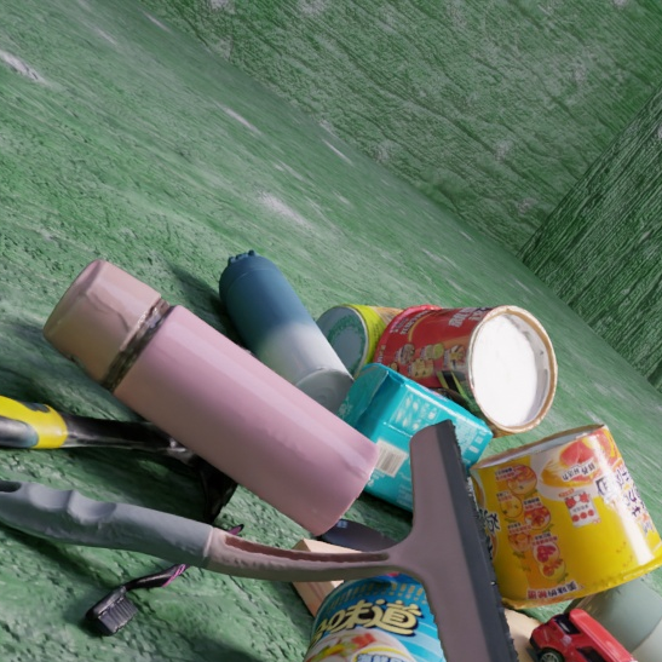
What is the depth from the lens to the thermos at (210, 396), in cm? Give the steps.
Opposite edges: (64, 292), (357, 498)
Physical size across the line of sight ≈ 20.9 cm
Apparent size = √((357 - 64)² + (498 - 292)²) = 358 px
Focal length ≈ 1110 px
Depth = focal length · physical size / apparent size = 1110 · 20.9 / 358 = 64.8 cm
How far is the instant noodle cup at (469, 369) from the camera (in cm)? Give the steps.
Opposite edges: (396, 312), (550, 405)
Physical size across the line of sight ≈ 15.8 cm
Apparent size = √((550 - 396)² + (405 - 312)²) = 180 px
Depth = focal length · physical size / apparent size = 1110 · 15.8 / 180 = 97.4 cm
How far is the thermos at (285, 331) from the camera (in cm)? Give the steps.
Opposite edges: (230, 258), (335, 413)
Physical size across the line of sight ≈ 16.2 cm
Apparent size = √((335 - 230)² + (413 - 258)²) = 187 px
Depth = focal length · physical size / apparent size = 1110 · 16.2 / 187 = 96.2 cm
